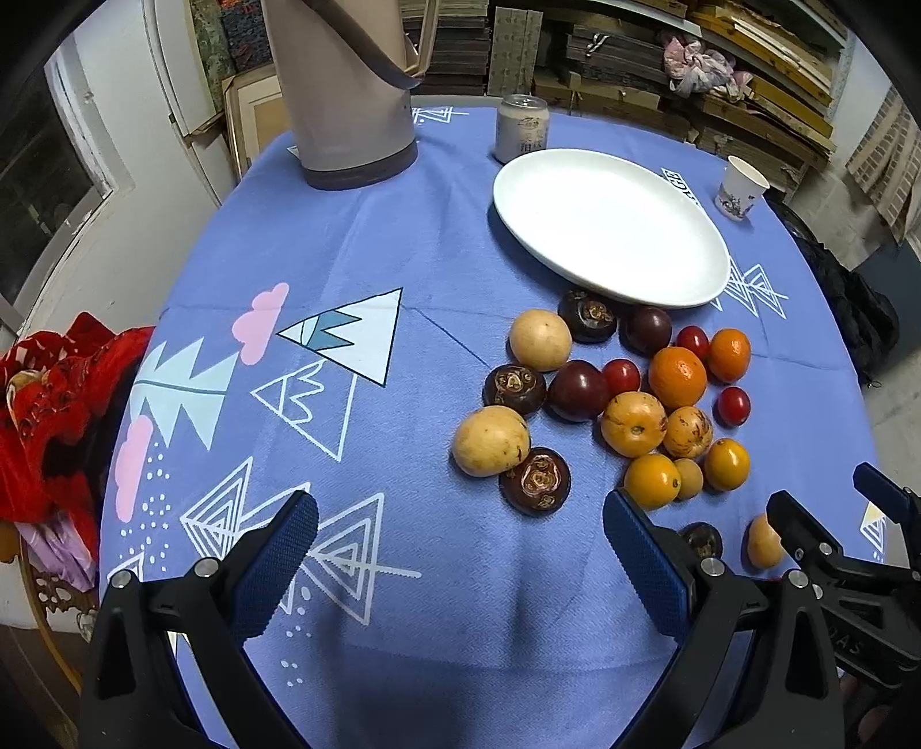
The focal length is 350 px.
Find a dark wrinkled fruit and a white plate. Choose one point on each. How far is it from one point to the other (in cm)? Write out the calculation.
Dark wrinkled fruit: pixel (535, 487), depth ~ 20.2 cm
White plate: pixel (599, 219), depth ~ 32.8 cm
Gap in the image plane ~ 26.3 cm
Depth gap = 32.8 - 20.2 = 12.6 cm
Distance = sqrt(gap in the image plane**2 + depth gap**2) = sqrt(26.3**2 + 12.6**2) = 29.2 cm
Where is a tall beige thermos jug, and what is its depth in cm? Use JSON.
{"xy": [346, 115], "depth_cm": 28.4}
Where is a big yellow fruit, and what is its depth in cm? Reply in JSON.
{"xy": [727, 464], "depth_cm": 19.4}
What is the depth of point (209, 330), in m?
0.28
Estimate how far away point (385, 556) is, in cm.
20.3
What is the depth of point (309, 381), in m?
0.26
